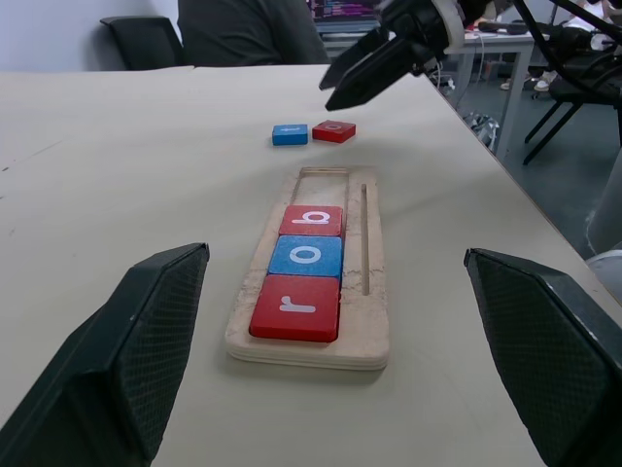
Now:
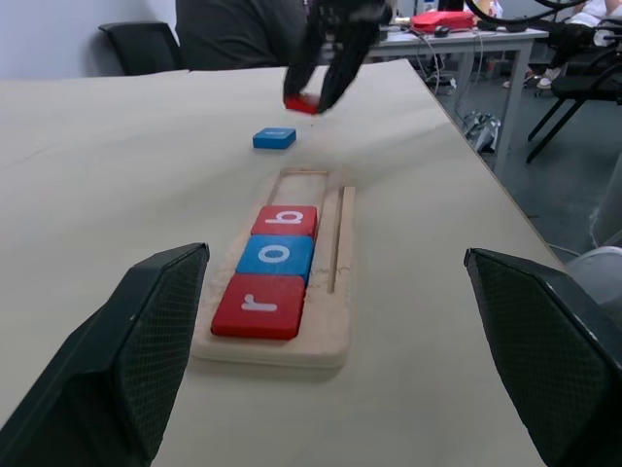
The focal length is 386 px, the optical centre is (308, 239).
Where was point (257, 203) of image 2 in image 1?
[280, 203]
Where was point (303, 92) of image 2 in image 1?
moved
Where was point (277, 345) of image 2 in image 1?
[318, 347]
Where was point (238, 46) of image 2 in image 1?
[241, 42]
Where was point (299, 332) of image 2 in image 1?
[339, 334]
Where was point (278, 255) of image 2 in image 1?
[309, 256]
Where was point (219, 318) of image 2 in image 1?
[256, 319]
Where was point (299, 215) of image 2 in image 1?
[326, 215]
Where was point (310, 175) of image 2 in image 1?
[330, 175]
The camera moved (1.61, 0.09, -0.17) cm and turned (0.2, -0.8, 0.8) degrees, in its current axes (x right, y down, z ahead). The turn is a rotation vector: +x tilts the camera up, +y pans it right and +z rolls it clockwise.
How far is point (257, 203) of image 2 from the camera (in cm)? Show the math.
In image 1: (280, 203)
Lens distortion: small
Corrected for the turn = (280, 203) rotated by (-0.2, 0.8, -0.8) degrees = (285, 205)
Parallax in x = 285 − 257 = 28 px
Pixels from centre = 285 − 308 = -23 px
Depth = (focal length × move right − pixels from centre × move ahead) ÷ parallax = (386 × 1.61 − (-23) × (-0.17)) ÷ 28 = (621.46 − 3.91) ÷ 28 = 617.55 ÷ 28 = 22.1 cm
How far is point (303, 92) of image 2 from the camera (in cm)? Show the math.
In image 1: it moved, so can't triangulate
Estimated depth ≈ 32.6 cm
